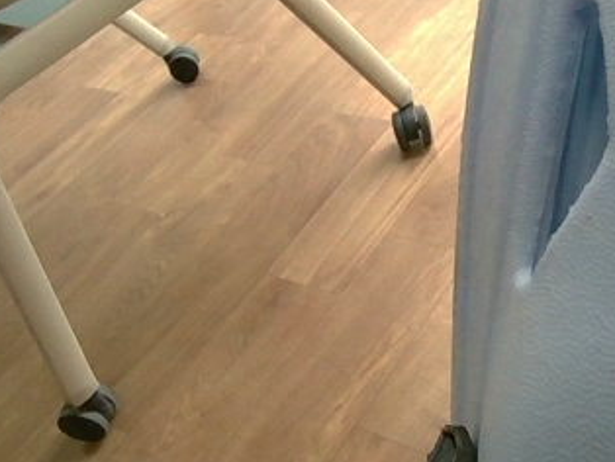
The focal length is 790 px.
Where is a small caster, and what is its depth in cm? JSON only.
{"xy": [89, 421], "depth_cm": 77.7}
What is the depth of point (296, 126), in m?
1.142
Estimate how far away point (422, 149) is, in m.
1.020
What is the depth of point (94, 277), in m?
0.996
